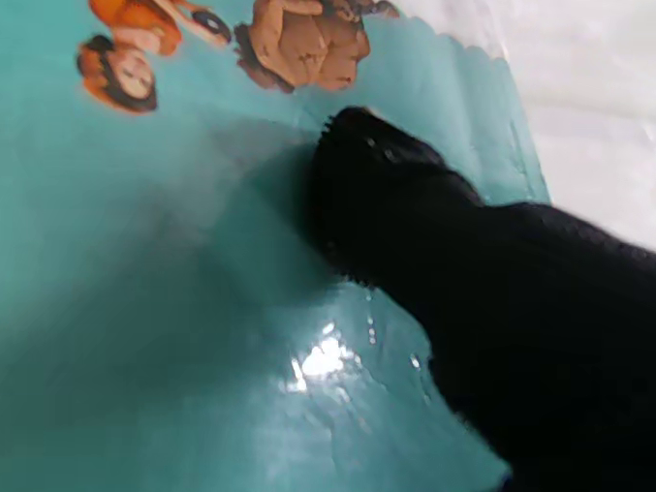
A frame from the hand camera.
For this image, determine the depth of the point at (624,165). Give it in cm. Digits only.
67.4

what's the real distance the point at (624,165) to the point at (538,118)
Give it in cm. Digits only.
11.8

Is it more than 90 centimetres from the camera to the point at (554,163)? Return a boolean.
False

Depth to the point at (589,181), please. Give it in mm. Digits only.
661

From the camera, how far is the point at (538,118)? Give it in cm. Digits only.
69.0

